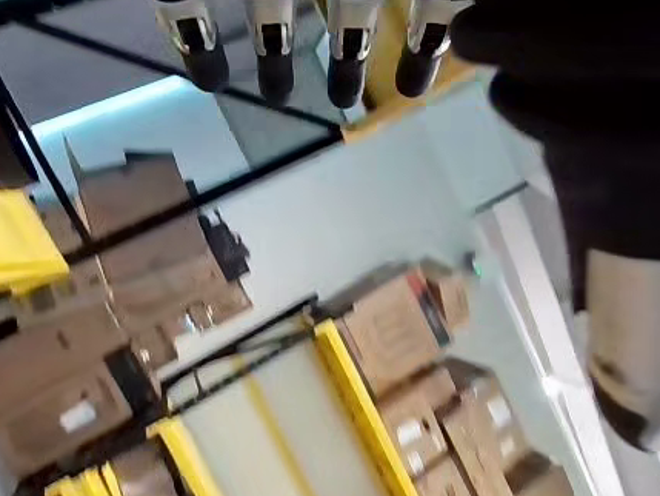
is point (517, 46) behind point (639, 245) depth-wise no
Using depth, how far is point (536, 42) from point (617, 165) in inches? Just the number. 1.9
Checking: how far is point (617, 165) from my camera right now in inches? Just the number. 4.4
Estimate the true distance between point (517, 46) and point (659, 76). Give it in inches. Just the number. 1.3
